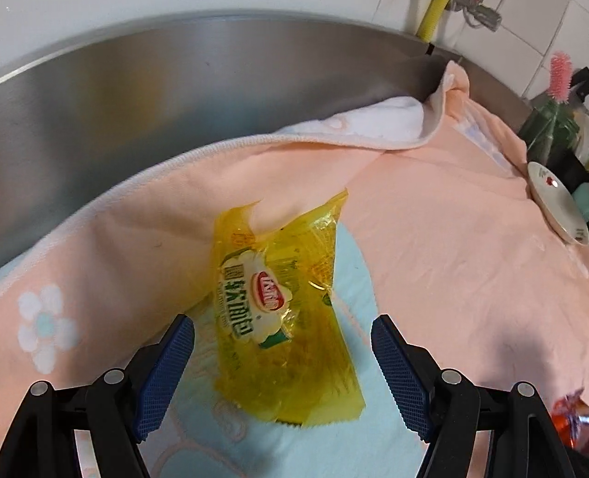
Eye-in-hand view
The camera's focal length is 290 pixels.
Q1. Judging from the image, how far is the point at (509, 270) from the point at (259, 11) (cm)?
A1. 30.3 centimeters

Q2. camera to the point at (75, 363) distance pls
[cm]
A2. 9.7 centimeters

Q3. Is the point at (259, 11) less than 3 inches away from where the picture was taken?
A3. no

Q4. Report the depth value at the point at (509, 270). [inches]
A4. 8.8 inches

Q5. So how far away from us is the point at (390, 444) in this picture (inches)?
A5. 4.7 inches

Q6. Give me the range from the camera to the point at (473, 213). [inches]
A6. 10.1 inches

